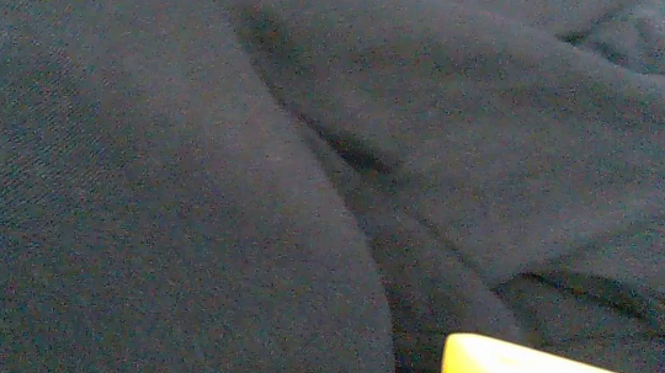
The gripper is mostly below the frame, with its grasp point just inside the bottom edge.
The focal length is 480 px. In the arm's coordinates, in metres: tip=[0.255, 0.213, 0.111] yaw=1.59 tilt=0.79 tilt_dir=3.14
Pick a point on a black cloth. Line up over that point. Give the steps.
Black cloth: pixel (453, 131)
Going straight down, the gripper lands at: (297, 360)
Gap right in the image ≈ 0.060 m
Gap up in the image ≈ 0.078 m
Image right, in the arm's axes = (cos(yaw), sin(yaw)) = (cos(1.59), sin(1.59)) = (-0.019, 1.000)
Image up, in the arm's axes = (-sin(yaw), cos(yaw)) = (-1.000, -0.019)
Move = gap right × image right + gap up × image up = 0.060 × (-0.019, 1.000) + 0.078 × (-1.000, -0.019) = (-0.079, 0.059) m
New position = tip + move = (0.255, 0.213) + (-0.079, 0.059) = (0.176, 0.272) m
Distance to move = √((-0.079)² + 0.059²) = 0.099 m
Lined up already (within 0.02 m)? 0.099 ≥ 0.02, so no
